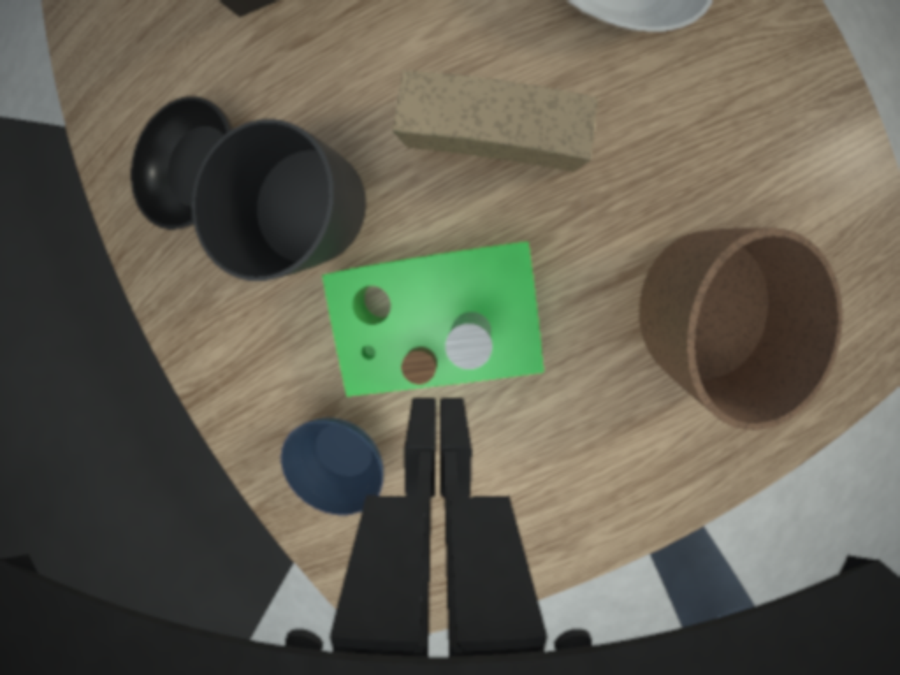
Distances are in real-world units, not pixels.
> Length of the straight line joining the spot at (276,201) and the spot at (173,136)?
4.8 inches
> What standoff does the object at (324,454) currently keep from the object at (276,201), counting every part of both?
4.1 inches
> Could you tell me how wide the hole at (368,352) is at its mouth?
0.4 inches
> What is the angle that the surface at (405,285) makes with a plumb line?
90°
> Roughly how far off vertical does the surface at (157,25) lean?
90°
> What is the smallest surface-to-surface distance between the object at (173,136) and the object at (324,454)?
6.7 inches
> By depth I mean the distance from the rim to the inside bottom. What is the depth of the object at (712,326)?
3.4 inches
